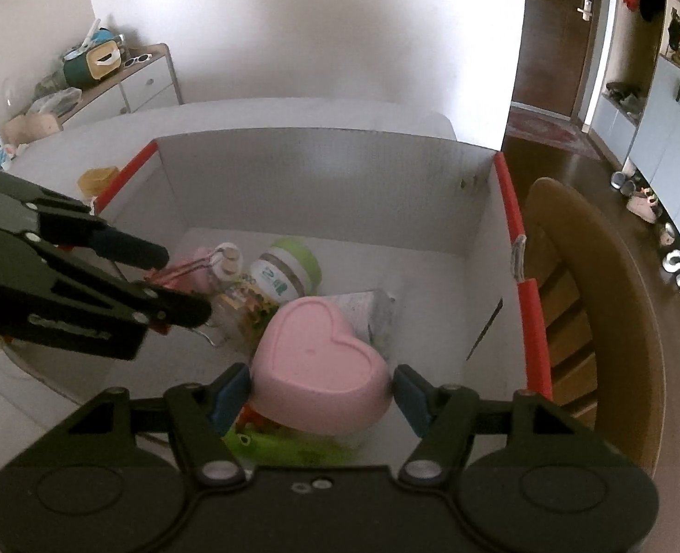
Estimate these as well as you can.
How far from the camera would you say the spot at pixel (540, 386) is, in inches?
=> It's about 4.1 in away.
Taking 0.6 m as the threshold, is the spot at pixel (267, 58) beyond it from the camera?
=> yes
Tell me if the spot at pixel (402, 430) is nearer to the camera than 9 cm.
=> no
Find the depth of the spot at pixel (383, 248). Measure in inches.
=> I'd say 11.4 in.
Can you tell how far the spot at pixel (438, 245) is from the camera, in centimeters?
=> Somewhere near 27.6 cm.
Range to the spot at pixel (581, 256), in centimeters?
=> Depth: 29.0 cm.
